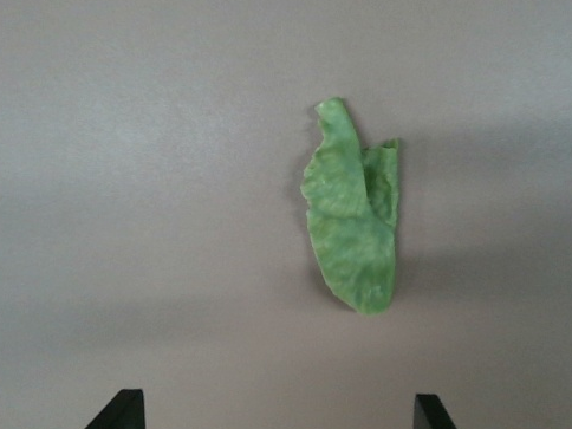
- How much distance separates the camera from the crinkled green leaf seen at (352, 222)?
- 304mm
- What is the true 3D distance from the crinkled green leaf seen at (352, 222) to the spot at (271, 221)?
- 58mm
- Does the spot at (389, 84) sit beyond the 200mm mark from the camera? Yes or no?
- yes
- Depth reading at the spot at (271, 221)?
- 324mm
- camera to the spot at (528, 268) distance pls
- 314mm
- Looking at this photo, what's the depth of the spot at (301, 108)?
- 311mm
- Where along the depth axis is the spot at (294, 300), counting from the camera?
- 331mm
